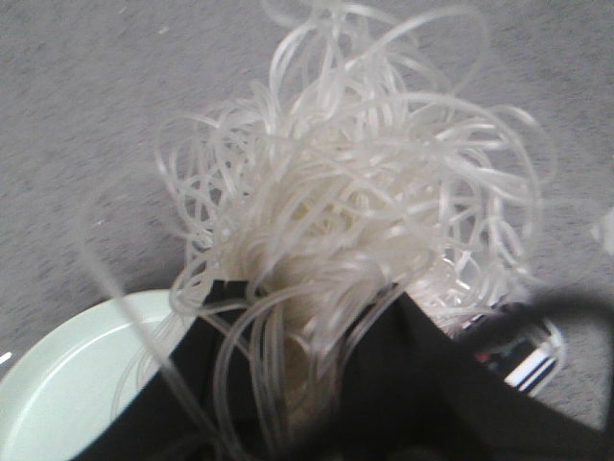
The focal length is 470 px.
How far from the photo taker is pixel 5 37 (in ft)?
1.140

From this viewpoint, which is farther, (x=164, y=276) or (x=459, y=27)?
(x=459, y=27)

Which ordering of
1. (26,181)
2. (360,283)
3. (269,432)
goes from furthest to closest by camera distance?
1. (26,181)
2. (360,283)
3. (269,432)

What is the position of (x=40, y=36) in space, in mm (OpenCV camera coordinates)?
(-198, -128, 352)

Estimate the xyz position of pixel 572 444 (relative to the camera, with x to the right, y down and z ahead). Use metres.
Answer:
(0.035, 0.031, 0.062)

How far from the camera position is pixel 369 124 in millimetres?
160

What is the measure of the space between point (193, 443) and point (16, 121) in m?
0.332

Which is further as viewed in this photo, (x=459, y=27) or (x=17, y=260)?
(x=459, y=27)

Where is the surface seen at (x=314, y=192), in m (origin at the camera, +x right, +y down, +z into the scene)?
(0.002, -0.005, 0.128)

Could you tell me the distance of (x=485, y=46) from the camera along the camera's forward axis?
41.4 centimetres

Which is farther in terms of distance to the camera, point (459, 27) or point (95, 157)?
point (459, 27)

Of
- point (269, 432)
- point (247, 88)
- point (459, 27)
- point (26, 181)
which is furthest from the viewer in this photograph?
point (459, 27)

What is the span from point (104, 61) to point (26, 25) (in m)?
0.065

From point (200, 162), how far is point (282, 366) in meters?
0.259

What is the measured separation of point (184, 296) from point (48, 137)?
15.0 cm

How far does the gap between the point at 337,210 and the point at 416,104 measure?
27.4cm

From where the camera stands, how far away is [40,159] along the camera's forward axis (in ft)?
1.041

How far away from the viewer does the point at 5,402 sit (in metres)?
0.251

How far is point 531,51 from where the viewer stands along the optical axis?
0.417 m

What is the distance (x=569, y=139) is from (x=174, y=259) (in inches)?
12.74

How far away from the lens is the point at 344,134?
0.149 m

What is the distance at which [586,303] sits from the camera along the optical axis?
0.335m

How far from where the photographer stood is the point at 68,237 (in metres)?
0.300
